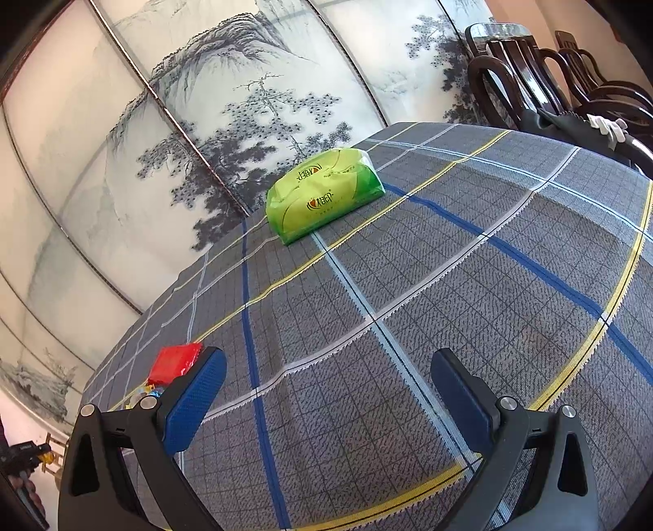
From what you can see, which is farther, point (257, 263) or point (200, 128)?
point (200, 128)

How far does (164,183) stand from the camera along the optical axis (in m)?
0.51

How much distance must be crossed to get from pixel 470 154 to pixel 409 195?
10.5 cm

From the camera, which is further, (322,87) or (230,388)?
(322,87)

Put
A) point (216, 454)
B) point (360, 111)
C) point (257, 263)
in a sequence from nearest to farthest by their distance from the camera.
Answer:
point (216, 454) < point (257, 263) < point (360, 111)

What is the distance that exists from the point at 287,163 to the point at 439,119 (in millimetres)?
563

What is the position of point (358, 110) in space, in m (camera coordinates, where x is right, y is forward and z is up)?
(0.087, 0.608, 0.478)

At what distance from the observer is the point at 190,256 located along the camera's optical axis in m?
0.63

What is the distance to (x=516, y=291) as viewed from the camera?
0.386 ft

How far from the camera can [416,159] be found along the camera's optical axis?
297mm

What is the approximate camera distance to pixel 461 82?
0.62 meters

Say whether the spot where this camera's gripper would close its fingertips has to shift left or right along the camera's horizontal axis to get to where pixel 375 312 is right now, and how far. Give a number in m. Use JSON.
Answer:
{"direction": "right", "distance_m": 0.031}

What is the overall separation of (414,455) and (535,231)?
16.4 cm

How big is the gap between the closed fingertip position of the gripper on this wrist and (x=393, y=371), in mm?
40

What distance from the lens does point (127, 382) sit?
311 millimetres

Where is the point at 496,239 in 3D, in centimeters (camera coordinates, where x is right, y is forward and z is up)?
(12.0, 14.8, 2.6)

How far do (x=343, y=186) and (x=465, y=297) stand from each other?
0.18 meters

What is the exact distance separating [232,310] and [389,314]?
7.33 inches

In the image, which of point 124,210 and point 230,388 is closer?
point 230,388

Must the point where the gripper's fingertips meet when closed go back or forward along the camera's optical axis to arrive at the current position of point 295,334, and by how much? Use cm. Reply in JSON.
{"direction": "forward", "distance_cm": 6.1}

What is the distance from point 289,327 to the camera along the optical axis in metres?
0.20

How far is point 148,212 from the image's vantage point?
1.733 ft

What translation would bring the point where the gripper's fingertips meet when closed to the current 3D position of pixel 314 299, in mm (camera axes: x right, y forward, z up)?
(-12, 78, 18)

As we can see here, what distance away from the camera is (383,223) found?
0.763 ft

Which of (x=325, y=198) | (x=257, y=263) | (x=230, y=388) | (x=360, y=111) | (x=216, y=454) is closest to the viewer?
(x=216, y=454)

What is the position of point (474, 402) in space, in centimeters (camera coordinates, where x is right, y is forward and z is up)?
(4.7, 6.3, -4.1)

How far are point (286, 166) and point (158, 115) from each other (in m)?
0.38
